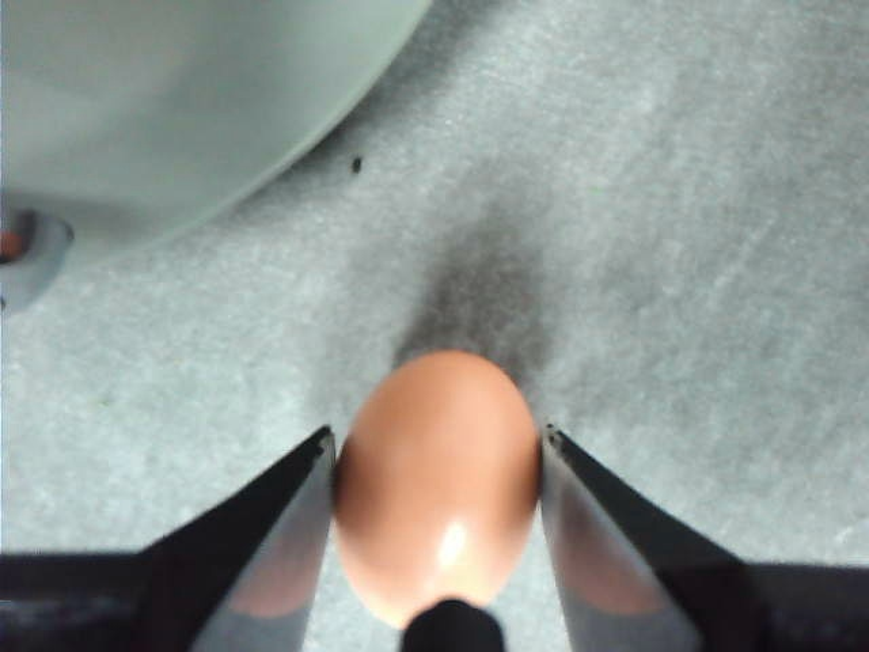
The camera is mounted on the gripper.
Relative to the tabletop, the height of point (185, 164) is 2.3 cm.
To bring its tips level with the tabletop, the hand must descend 1.8 cm.
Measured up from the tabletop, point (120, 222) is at 2.8 cm.
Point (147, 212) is 2.8 cm above the tabletop.
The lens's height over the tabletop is 14.8 cm.
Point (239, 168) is 2.8 cm above the tabletop.
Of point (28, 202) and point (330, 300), point (28, 202) is higher.
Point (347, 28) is 2.8 cm above the tabletop.
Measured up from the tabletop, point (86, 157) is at 1.6 cm.
